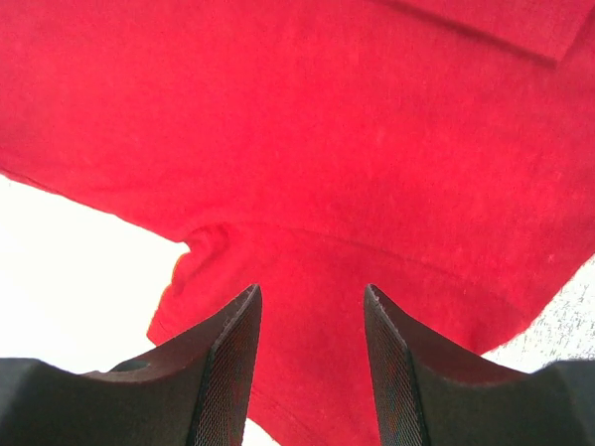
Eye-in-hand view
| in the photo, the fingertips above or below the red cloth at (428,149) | below |
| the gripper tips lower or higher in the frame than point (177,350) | higher |
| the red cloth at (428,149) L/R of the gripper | right |
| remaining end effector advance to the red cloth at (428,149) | 3.9 inches |
